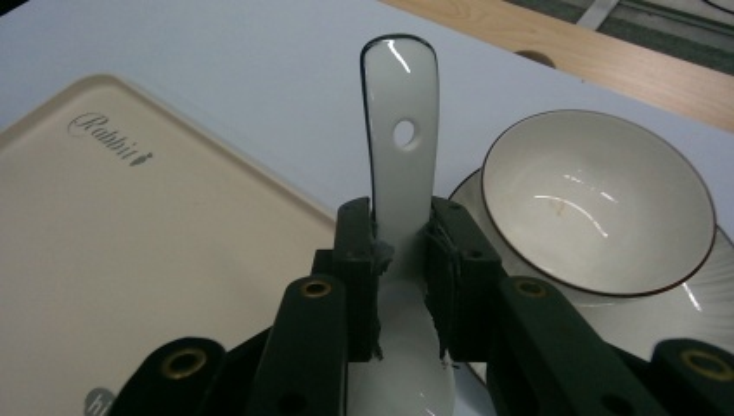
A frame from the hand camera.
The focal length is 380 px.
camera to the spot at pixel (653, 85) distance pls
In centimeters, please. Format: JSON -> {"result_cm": 34.7}
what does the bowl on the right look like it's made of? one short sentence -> It looks like glazed ceramic.
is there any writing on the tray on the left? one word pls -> Yes
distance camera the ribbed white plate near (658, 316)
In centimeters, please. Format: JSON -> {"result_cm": 22.9}
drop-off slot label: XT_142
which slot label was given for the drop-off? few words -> Slot XT_142
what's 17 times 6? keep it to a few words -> It's 102
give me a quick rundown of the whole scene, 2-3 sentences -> A dark gripper is holding a white spoon upright by its handle, which has a hole in it. A beige tray with printed lettering is on the left, and a white bowl with a dark rim sits on a plate on the right. They're on a pale surface, with a wooden edge visible at the top right.
